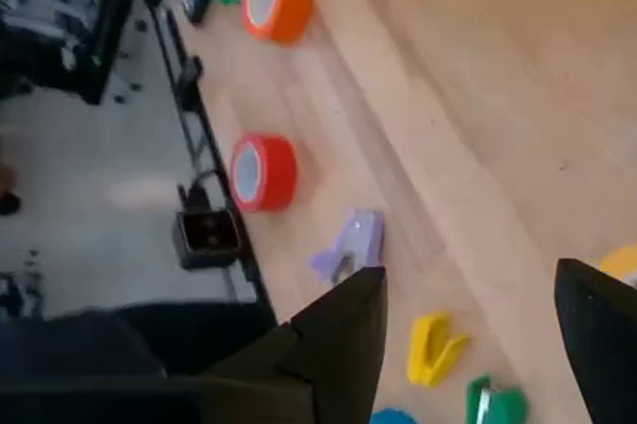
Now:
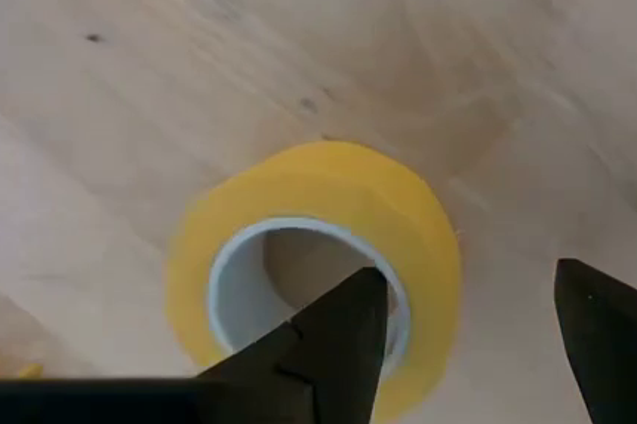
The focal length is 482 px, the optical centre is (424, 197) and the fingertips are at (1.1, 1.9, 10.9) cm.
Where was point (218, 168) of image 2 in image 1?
[611, 244]
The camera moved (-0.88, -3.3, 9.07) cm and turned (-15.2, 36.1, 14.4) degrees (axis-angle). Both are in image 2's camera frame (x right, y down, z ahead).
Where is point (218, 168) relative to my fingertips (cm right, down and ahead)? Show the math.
Match in image 1: (611, 244)
Lens distortion: small
Without the rotation = (611, 244) rotated by (15.2, -36.1, -14.4) degrees = (287, 104)
Shift in x = 287 - 218 = 69 px
Pixels from centre = 287 - 424 = -137 px
Depth = (focal length * move right - pixels from centre * move ahead) / shift = (482 * (-0.88) - (-137) * 9.07) / 69 = (-424.16 - (-1242.59)) / 69 = 818.43 / 69 = 11.9 cm
Right of the camera = (x - centre x) * depth / focal length = (218 - 424) * 11.9 / 482 = -5.1 cm
Down from the camera = (y - centre y) * depth / focal length = (168 - 197) * 11.9 / 482 = -0.7 cm
Offset = (right, down, depth) - fingertips = (-5.1, -0.7, 11.9) - (1.1, 1.9, 10.9) = (-6.2, -2.6, 1.0) cm
Between the fingers? no
